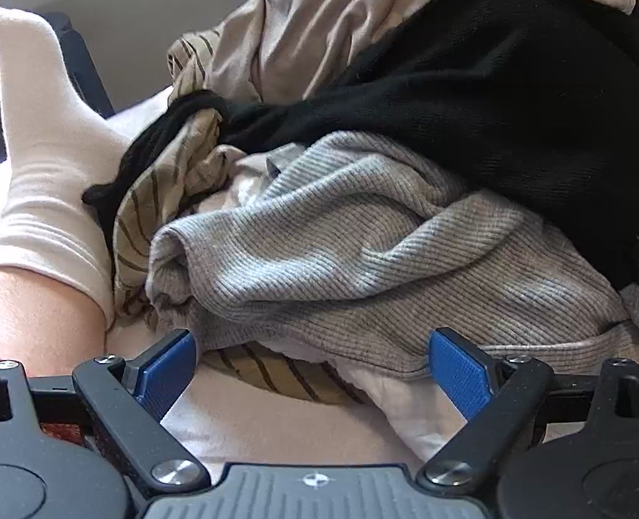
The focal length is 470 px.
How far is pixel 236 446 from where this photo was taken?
17.0 centimetres

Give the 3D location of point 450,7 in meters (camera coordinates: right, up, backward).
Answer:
(0.060, 0.113, -0.183)

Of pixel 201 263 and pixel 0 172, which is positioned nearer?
pixel 201 263

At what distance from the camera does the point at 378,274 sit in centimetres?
16.1

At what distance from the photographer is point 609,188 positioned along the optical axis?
6.00 inches

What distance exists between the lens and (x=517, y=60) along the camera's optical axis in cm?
16.4

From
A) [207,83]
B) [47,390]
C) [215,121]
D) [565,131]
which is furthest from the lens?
[207,83]

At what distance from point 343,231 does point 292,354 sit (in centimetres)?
5.4

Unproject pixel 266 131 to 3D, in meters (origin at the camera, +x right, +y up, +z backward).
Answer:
(-0.026, 0.063, -0.222)

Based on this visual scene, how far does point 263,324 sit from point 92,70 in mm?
696

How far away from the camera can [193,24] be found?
40.72 inches

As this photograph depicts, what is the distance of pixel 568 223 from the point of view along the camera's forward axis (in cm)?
15.7

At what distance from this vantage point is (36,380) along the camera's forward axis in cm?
9.4

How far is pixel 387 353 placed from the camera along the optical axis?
167mm

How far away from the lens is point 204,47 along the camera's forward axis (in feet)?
1.003

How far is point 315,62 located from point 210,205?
9.9 centimetres

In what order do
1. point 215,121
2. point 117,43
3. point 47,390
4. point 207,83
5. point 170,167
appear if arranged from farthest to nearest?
point 117,43 → point 207,83 → point 215,121 → point 170,167 → point 47,390

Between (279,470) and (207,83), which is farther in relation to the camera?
(207,83)

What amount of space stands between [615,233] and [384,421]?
0.116m

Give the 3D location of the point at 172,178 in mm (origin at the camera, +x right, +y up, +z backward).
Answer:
(-70, 38, -210)

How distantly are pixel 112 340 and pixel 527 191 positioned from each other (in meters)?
0.194

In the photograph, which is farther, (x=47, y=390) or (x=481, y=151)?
(x=481, y=151)

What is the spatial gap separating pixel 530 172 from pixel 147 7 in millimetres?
1074
